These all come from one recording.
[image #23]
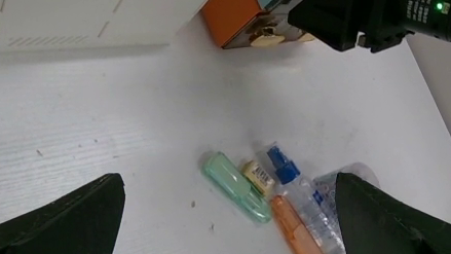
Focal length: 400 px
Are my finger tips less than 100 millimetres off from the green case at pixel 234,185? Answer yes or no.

No

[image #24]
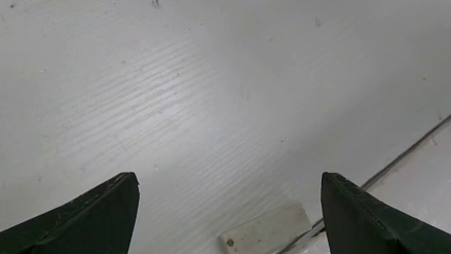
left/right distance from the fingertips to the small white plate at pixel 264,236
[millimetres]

right 19

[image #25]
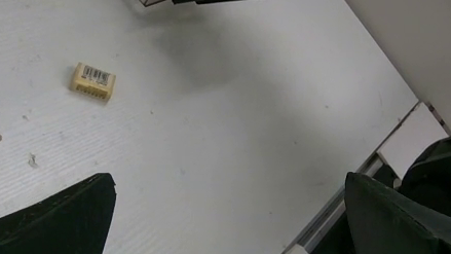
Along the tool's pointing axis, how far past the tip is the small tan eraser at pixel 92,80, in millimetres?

163

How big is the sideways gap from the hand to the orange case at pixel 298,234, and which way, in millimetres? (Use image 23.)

right 62

